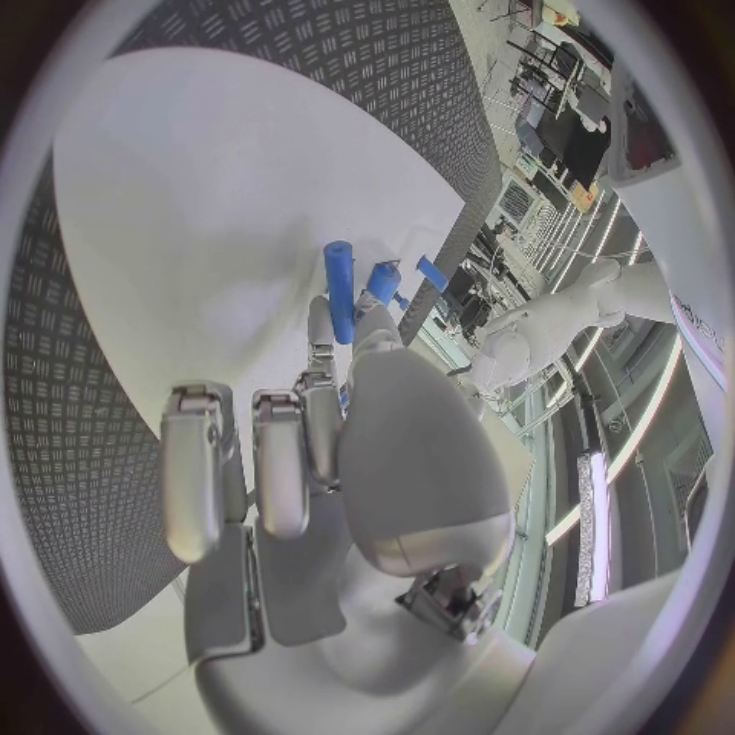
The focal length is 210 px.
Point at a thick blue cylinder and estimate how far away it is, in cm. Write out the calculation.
Pixel: (383, 282)
Edge pixels: (370, 274), (397, 288)
Size in the image = sqrt((397 - 370)^2 + (288 - 274)^2) = 30 px
Physical size: about 2.3 cm
Depth = focal length * physical size / size in the image = 210 * 2.3 / 30 = 16.1 cm
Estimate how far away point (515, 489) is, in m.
0.97
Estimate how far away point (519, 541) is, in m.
1.44
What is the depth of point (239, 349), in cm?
10.9
